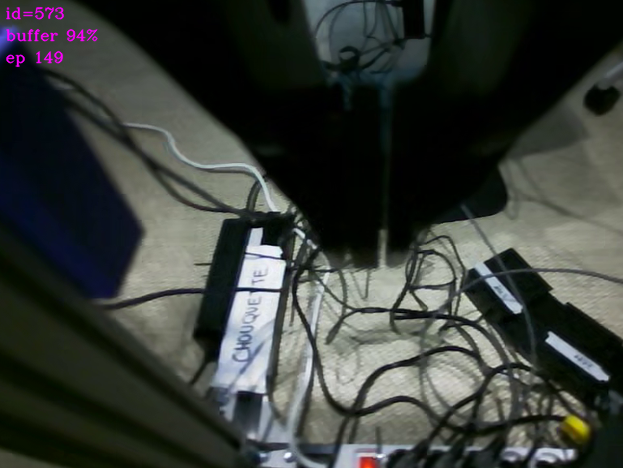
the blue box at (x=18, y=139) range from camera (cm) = 15.6
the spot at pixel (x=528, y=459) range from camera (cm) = 47.7
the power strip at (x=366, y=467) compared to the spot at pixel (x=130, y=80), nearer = power strip at (x=366, y=467)
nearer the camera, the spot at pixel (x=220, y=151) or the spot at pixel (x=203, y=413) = spot at pixel (x=203, y=413)
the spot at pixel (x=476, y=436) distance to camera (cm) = 49.9
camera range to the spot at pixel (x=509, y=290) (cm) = 64.9
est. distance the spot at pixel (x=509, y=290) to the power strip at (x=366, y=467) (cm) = 33.1
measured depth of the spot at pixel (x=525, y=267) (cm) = 68.9
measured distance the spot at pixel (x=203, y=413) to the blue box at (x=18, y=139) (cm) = 29.7
